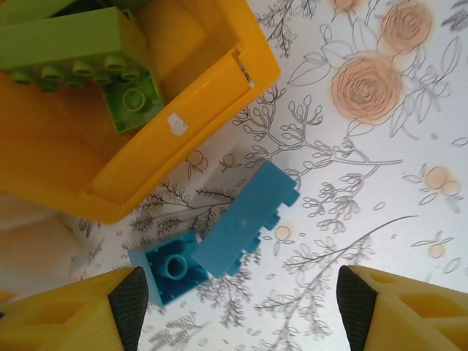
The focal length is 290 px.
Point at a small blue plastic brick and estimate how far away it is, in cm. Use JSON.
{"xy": [235, 234], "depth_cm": 14.2}
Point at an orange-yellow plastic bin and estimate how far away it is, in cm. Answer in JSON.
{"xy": [66, 161], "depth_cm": 14.5}
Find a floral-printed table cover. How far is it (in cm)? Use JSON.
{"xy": [363, 120], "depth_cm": 16.4}
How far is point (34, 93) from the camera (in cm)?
16.1
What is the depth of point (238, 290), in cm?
17.6
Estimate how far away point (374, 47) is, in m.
0.16
